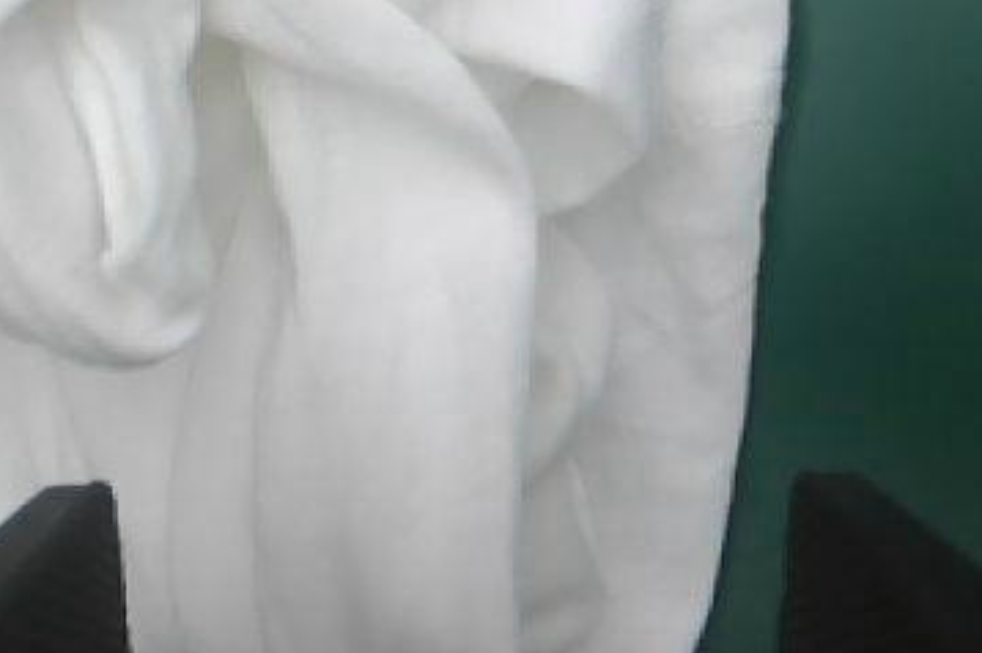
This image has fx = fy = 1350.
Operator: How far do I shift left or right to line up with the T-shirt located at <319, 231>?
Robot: 0.5 inches left.
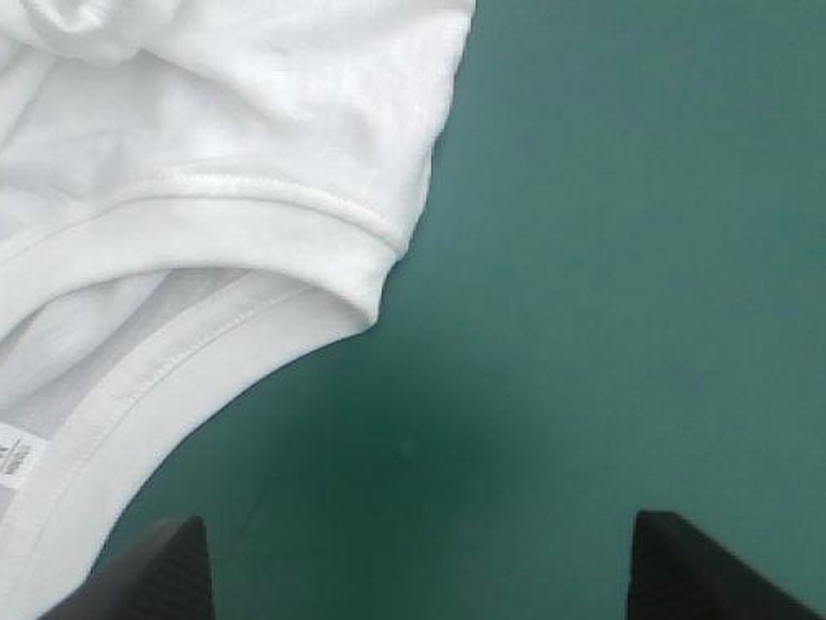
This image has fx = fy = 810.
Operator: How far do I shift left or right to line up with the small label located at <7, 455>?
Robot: 4.3 inches left.
